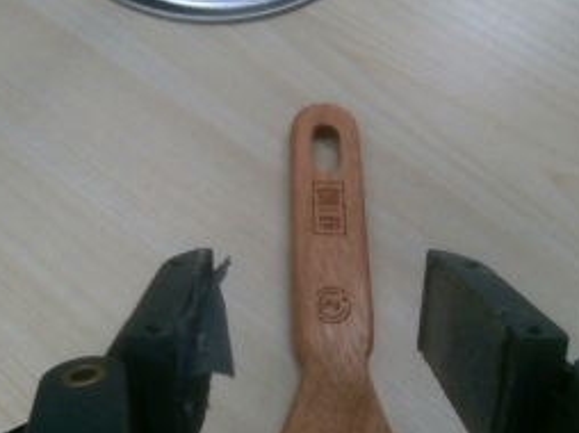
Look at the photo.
[request] Give your best guess for how wide the handle at (329,247) is.
A: 11 mm B: 24 mm
[reply] B
[request] depth of the handle at (329,247)
A: 162 mm B: 51 mm C: 91 mm D: 288 mm
[reply] A
